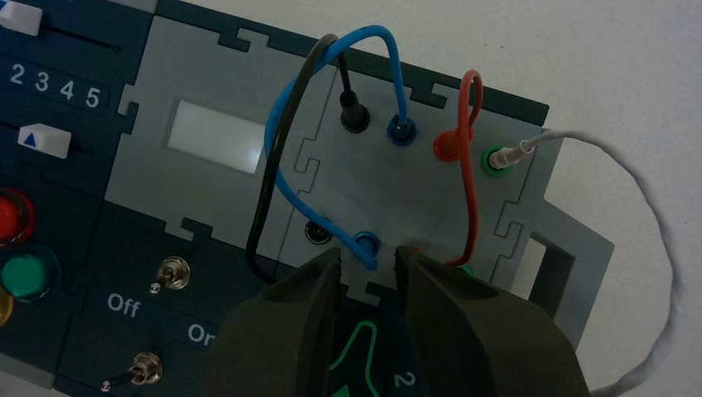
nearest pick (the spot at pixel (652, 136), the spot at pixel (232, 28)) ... the spot at pixel (232, 28)
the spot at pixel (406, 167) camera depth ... 0.165 metres
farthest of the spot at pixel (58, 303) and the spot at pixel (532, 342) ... the spot at pixel (58, 303)
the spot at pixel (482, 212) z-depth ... 0.162 metres
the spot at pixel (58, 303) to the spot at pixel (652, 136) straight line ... 0.374 metres
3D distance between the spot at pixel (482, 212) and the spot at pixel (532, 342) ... 0.098 metres
